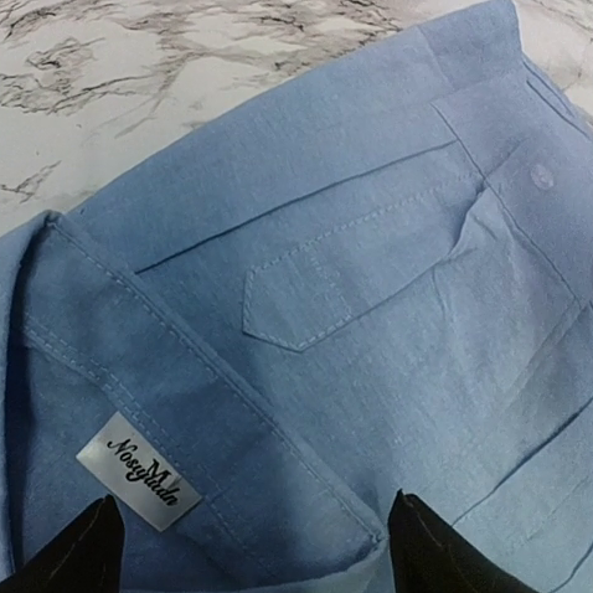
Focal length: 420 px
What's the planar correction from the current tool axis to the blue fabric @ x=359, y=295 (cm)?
right by 3.3 cm, up by 3.5 cm
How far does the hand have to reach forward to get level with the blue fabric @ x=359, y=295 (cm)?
5.7 cm
